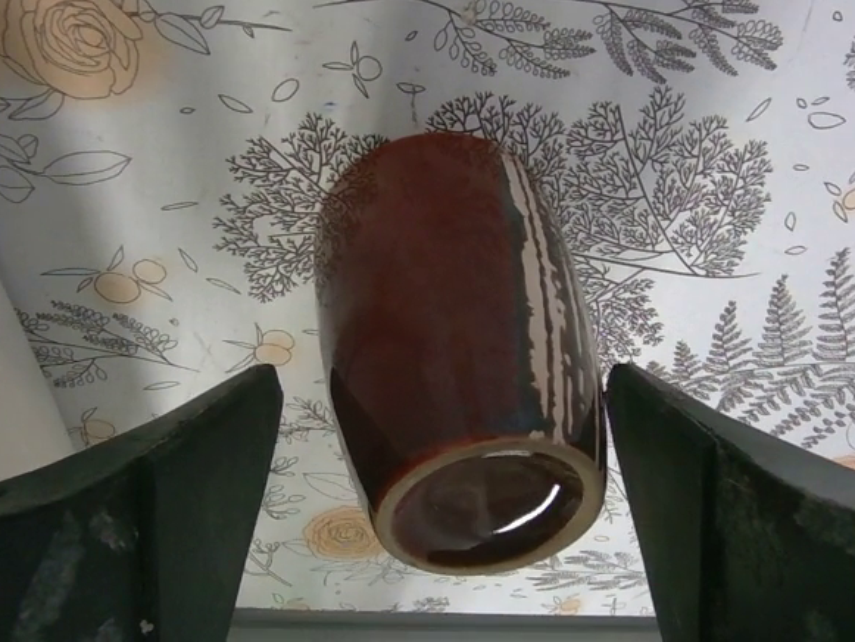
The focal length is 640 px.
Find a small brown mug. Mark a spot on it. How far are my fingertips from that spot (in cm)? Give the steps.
Where the fingertips would meet: at (442, 374), depth ≈ 14.9 cm
Small brown mug: at (455, 326), depth ≈ 11.4 cm
Forward = object depth - fingertip depth = 11.4 - 14.9 = -3.5 cm
Right of the fingertips ≈ 0.3 cm
Down from the fingertips ≈ -1.3 cm
Straight-line distance = √(forward² + right² + down²) = √((-3.5)² + 0.3² + (-1.3)²) = 3.7 cm
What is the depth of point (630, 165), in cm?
17.2
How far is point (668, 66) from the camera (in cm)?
15.6
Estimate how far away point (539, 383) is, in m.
0.108
